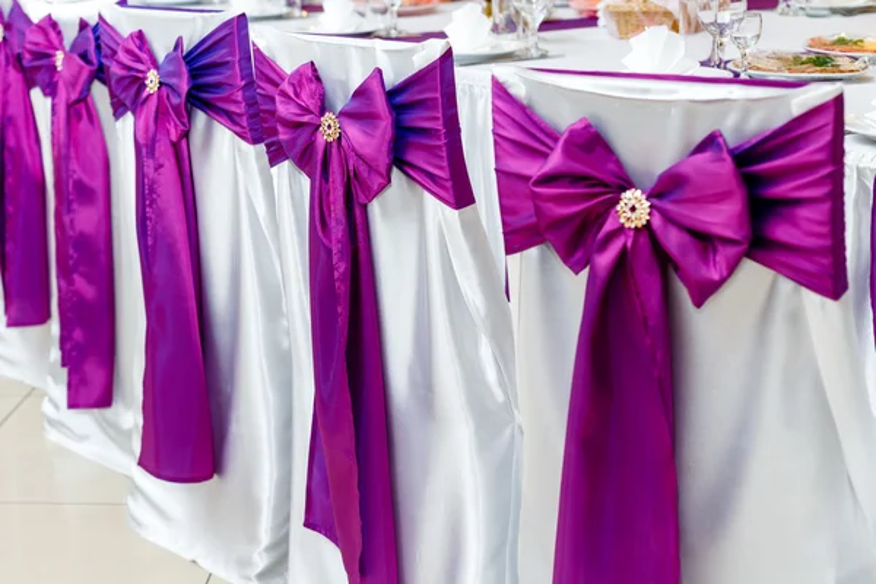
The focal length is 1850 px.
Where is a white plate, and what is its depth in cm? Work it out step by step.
Position in the image: (799, 76)
Edge pixels: (727, 67), (869, 72)
Span in the image = √((869 − 727)² + (72 − 67)²) = 142 px
Real span ≈ 24.2 cm
Distance = focal length × real span / span in the image = 1850 × 24.2 / 142 = 315.3 cm
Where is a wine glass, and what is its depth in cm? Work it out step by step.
Position in the image: (748, 37)
Edge pixels: (742, 75), (752, 12)
Span in the image = √((752 − 742)² + (75 − 12)²) = 64 px
Real span ≈ 10.9 cm
Distance = focal length × real span / span in the image = 1850 × 10.9 / 64 = 315.1 cm
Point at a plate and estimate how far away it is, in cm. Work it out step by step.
Position in the image: (802, 62)
Edge pixels: (727, 66), (869, 67)
Span in the image = √((869 − 727)² + (67 − 66)²) = 142 px
Real span ≈ 24.0 cm
Distance = focal length × real span / span in the image = 1850 × 24.0 / 142 = 312.7 cm
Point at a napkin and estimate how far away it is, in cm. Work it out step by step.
Position in the image: (659, 53)
Edge pixels: (629, 45), (698, 63)
Span in the image = √((698 − 629)² + (63 − 45)²) = 71 px
Real span ≈ 11.4 cm
Distance = focal length × real span / span in the image = 1850 × 11.4 / 71 = 297.0 cm
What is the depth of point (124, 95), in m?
3.643
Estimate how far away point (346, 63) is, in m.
3.049
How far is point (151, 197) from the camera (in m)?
3.580
